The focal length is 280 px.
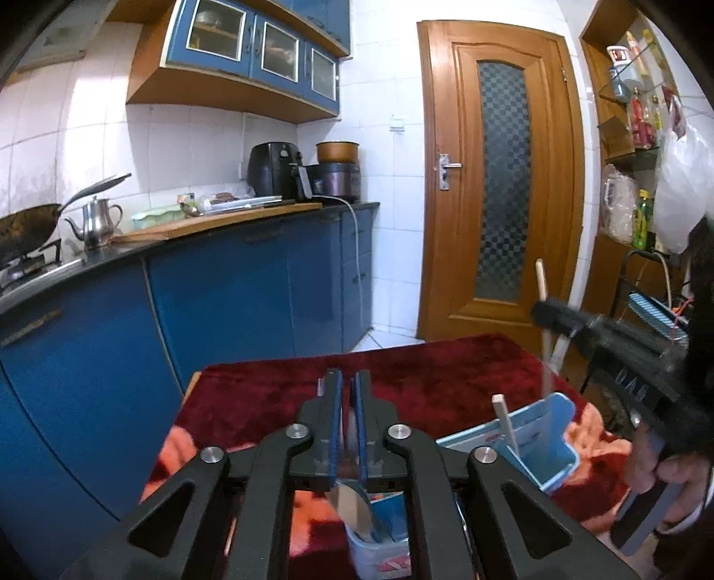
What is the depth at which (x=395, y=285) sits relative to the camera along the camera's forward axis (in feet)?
5.215

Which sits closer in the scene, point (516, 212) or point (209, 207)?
point (209, 207)

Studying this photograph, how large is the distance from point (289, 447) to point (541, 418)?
0.219 metres

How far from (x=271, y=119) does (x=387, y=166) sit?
2.319 feet

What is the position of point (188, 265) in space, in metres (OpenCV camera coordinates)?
(-0.362, -0.089, 0.535)

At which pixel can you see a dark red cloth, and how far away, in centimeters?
(437, 375), 38.0 centimeters

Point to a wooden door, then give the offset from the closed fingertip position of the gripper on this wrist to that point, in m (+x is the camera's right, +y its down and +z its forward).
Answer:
(499, 187), offset (0.718, -0.604, 0.976)

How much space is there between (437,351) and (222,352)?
0.543m

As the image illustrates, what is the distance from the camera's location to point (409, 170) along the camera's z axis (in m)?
1.305

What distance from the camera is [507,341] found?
18.03 inches

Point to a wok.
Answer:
(26, 227)

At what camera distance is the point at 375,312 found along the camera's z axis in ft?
5.602

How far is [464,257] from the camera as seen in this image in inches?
50.61

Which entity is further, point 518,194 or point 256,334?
point 518,194

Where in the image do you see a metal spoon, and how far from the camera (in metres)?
(352, 509), 0.095 metres

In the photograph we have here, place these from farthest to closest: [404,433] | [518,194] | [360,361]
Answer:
[518,194] > [360,361] > [404,433]

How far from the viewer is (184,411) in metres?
0.295

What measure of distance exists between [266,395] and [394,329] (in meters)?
1.411

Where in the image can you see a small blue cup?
[384,547]

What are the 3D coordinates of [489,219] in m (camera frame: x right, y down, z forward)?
(0.679, -0.422, 1.183)

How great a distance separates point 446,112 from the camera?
102.9 centimetres

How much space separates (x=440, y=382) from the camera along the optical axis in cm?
36.4
